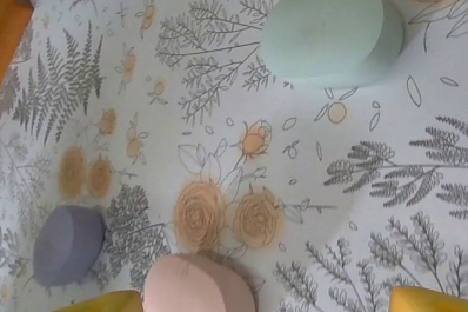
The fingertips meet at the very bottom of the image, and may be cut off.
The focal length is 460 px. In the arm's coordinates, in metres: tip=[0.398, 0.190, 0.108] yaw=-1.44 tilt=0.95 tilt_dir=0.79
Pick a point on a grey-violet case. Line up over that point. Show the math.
Grey-violet case: at (67, 245)
Going straight down, the gripper lands at: (438, 286)
Offset right in the image: about -0.218 m
Offset up in the image: about 0.020 m
Image right, in the arm's axes = (cos(yaw), sin(yaw)) = (cos(-1.44), sin(-1.44)) = (0.130, -0.991)
Image up, in the arm's axes = (-sin(yaw), cos(yaw)) = (0.991, 0.130)
Move = offset right * image right + offset up * image up = -0.218 * (0.130, -0.991) + 0.020 * (0.991, 0.130) = (-0.009, 0.219) m
Target = tip + move = (0.398, 0.190) + (-0.009, 0.219) = (0.389, 0.409) m
Length of the move = sqrt((-0.009)^2 + 0.219^2) = 0.219 m
Already lined up (within 0.02 m)? 0.219 >= 0.02, so no
